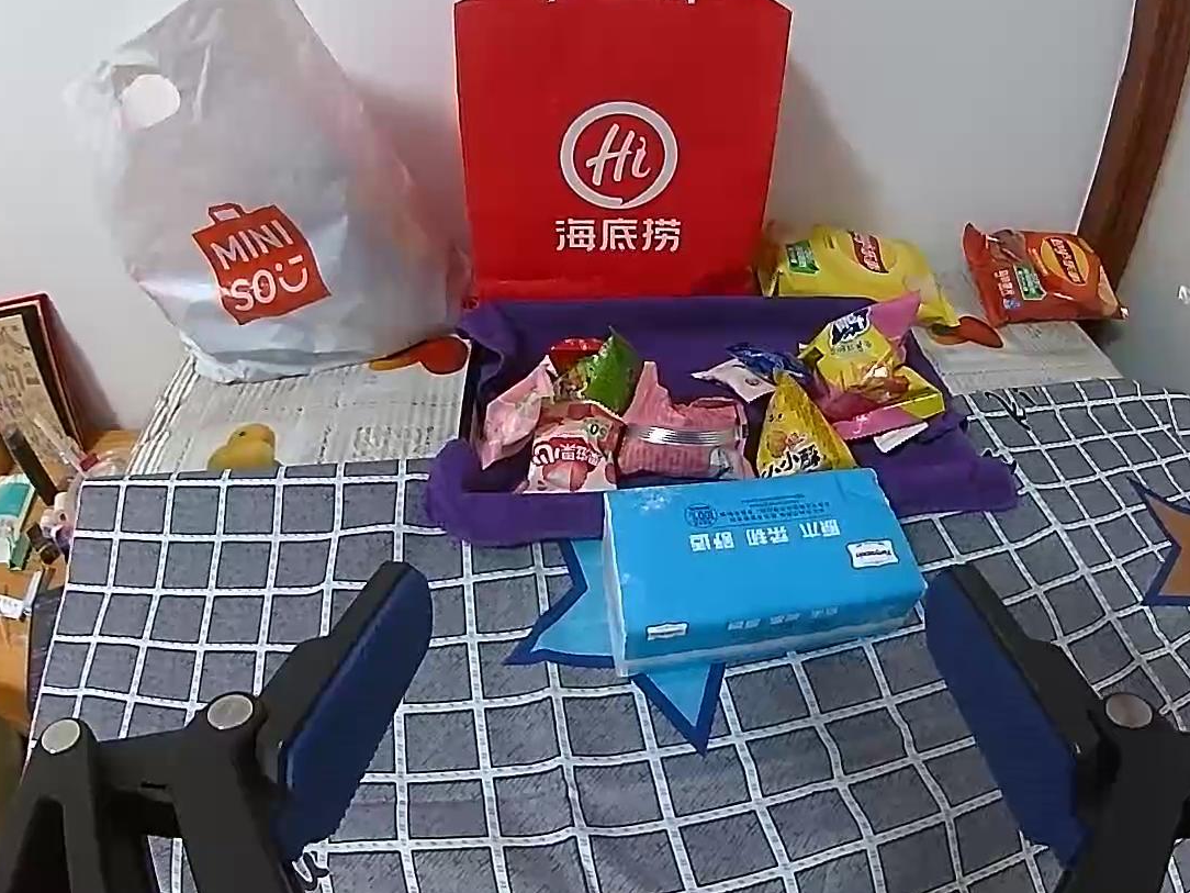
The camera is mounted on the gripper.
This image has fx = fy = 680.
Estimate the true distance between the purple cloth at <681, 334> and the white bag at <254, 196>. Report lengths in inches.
13.3 in.
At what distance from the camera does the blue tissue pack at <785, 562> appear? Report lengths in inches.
12.5 in.
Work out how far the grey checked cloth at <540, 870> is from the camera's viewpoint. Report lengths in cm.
23.4 cm.
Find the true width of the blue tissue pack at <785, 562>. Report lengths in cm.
9.0 cm.
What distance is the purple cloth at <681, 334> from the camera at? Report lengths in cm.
53.7 cm.
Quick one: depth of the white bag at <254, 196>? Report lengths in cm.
36.8 cm.
